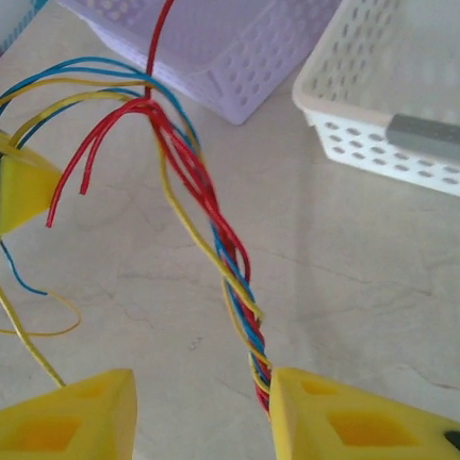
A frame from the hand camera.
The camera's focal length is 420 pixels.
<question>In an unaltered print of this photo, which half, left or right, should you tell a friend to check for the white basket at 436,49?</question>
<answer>right</answer>
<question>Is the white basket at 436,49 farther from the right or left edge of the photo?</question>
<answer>left</answer>
